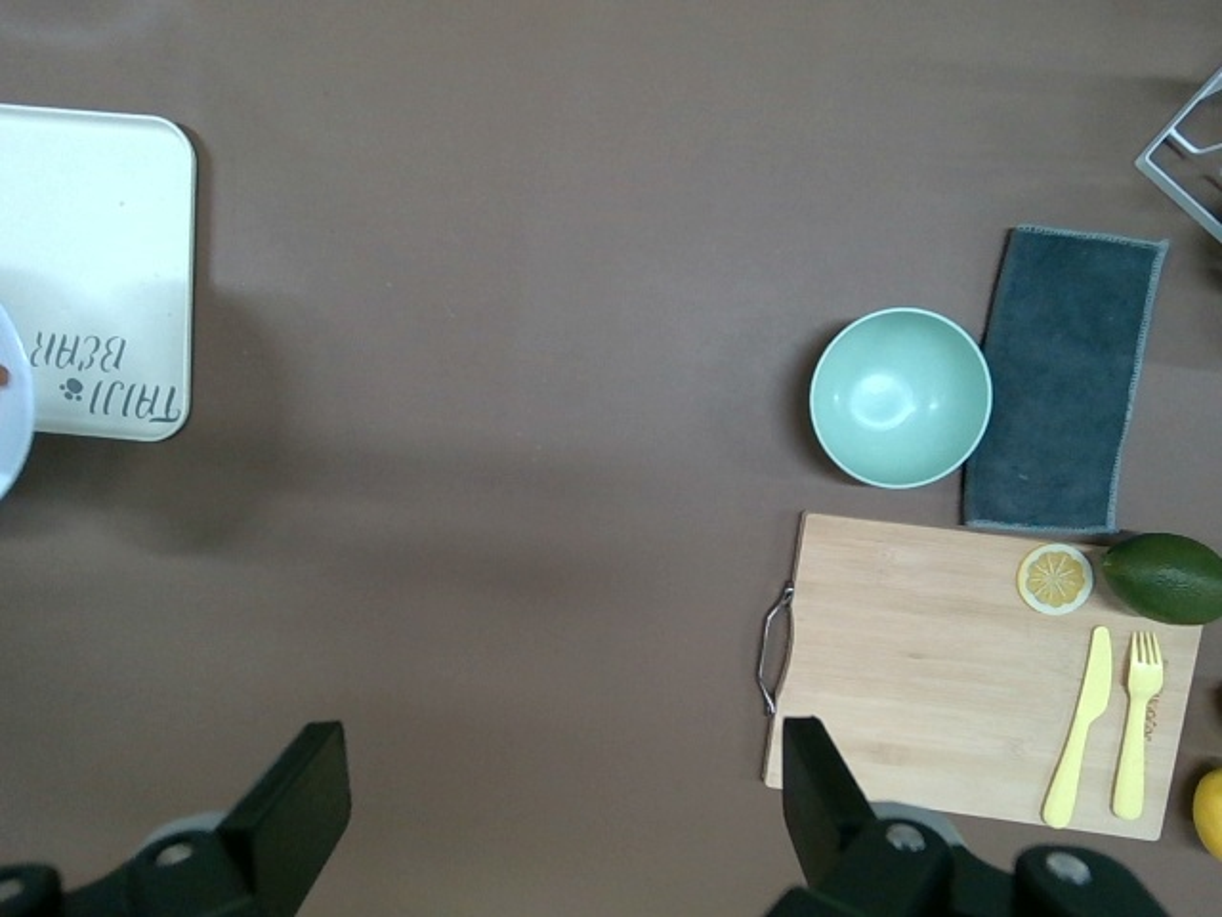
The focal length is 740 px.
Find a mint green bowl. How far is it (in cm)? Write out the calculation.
Location: (902, 386)
Edge pixels: (810, 398), (991, 398)
Size in pixels = 991 − 810 = 181 px
Real size ≈ 13.1 cm
Depth = focal length × real size ÷ size in pixels = 740 × 13.1 ÷ 181 = 53.6 cm
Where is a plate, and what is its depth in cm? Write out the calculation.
Location: (96, 182)
Edge pixels: (90, 435), (99, 114)
Size in pixels = √((99 − 90)² + (435 − 114)²) = 321 px
Real size ≈ 26.5 cm
Depth = focal length × real size ÷ size in pixels = 740 × 26.5 ÷ 321 = 61.1 cm
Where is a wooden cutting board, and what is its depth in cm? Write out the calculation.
Location: (940, 682)
Edge pixels: (965, 812), (1005, 536)
Size in pixels = √((1005 − 965)² + (812 − 536)²) = 279 px
Real size ≈ 23.5 cm
Depth = focal length × real size ÷ size in pixels = 740 × 23.5 ÷ 279 = 62.3 cm
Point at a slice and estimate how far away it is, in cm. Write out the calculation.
Location: (1054, 574)
Edge pixels: (1018, 578), (1093, 578)
Size in pixels = 1093 − 1018 = 75 px
Real size ≈ 5.9 cm
Depth = focal length × real size ÷ size in pixels = 740 × 5.9 ÷ 75 = 58.2 cm
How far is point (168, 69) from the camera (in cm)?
59.8
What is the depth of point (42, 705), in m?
0.656
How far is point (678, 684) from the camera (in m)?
0.626
